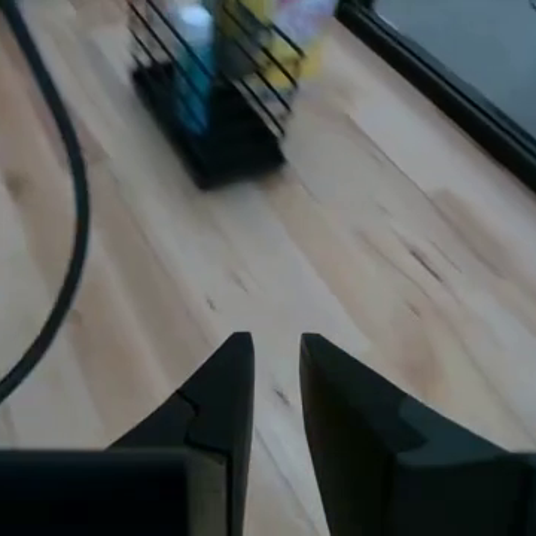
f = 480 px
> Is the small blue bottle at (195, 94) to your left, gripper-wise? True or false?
true
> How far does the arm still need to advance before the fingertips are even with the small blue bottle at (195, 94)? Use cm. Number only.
30.9
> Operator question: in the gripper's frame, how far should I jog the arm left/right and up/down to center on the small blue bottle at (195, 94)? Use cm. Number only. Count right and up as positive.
(-3.7, 5.1)
